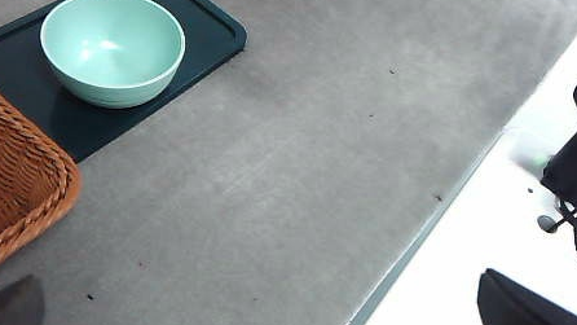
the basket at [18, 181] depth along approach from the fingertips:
302 mm
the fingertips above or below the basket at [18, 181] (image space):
below
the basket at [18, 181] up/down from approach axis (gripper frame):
down 109 mm
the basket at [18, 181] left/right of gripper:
left
